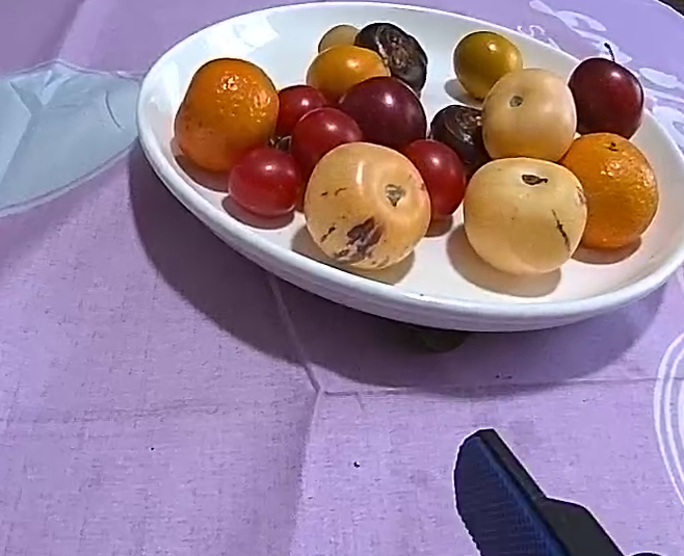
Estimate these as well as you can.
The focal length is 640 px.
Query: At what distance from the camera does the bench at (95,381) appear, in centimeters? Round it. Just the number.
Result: 19
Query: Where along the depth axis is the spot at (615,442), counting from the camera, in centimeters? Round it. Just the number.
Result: 20
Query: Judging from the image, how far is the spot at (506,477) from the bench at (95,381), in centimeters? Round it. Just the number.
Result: 14
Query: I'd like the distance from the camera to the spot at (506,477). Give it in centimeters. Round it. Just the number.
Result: 10
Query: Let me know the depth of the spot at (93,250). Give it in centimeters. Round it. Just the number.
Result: 24
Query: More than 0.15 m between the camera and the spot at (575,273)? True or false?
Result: true
